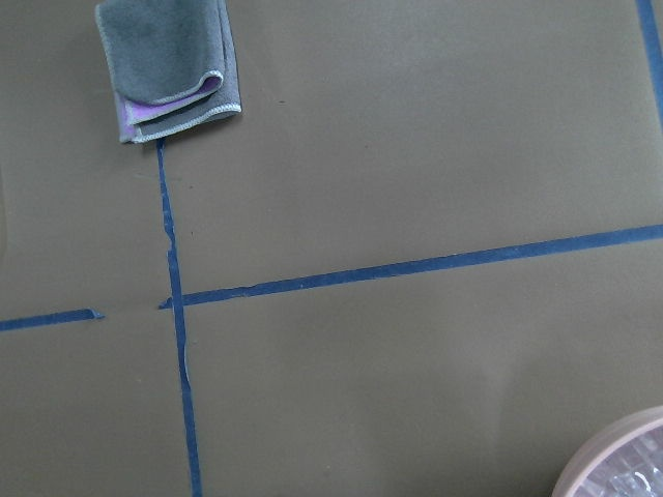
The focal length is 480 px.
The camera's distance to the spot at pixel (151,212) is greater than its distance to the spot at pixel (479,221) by 62 mm.
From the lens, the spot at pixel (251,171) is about 412 mm away.
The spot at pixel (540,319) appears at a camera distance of 356 mm.
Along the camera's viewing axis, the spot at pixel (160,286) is 426 mm out.
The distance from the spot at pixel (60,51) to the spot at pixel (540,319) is 496 mm.
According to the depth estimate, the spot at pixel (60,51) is 463 mm from the camera.
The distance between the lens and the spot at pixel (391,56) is 391 mm.
